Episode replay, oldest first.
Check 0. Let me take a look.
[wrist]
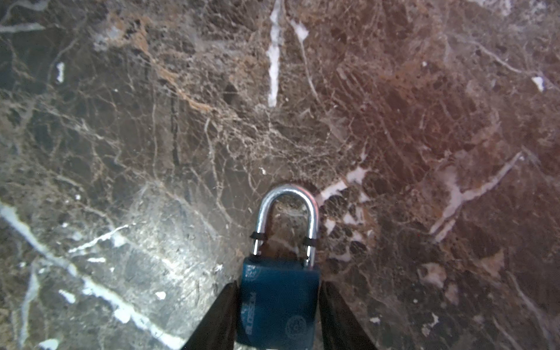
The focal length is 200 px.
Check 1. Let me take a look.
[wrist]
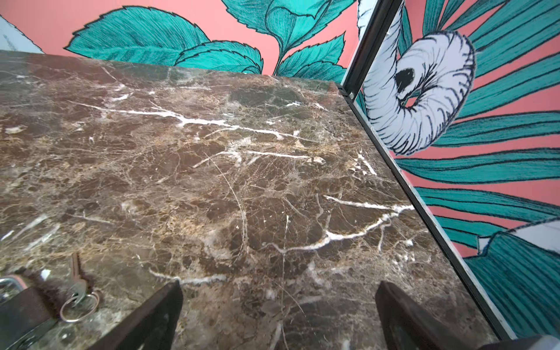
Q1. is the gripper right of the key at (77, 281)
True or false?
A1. true

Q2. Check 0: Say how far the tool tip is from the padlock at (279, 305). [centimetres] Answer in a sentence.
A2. The padlock at (279, 305) lies roughly 0.7 cm from the fingertips.

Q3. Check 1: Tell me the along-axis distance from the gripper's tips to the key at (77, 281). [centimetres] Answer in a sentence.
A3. The gripper's remaining advance to be level with the key at (77, 281) is 3.8 cm.

